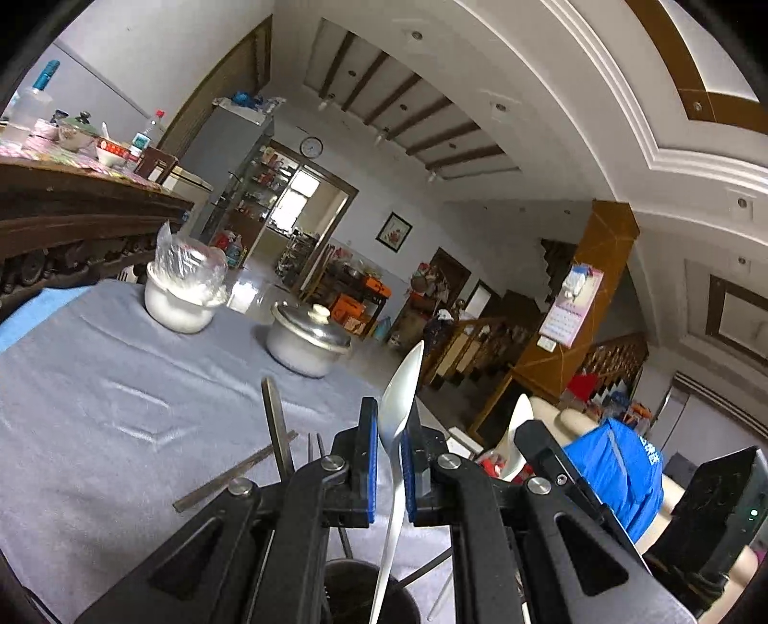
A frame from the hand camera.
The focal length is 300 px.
Determine the physical width of the lidded metal pot at <307, 341>. [centimeters] Tell me briefly.
19 cm, roughly.
Nearer to camera: the blue garment at <619, 470>, or the white spoon at <402, 389>? Answer in a sentence.
The white spoon sits closer.
How distant is the lidded metal pot at <307, 341> from the blue garment at <619, 470> (centimeters)? Tell me briefly.
Around 148 cm, point to point.
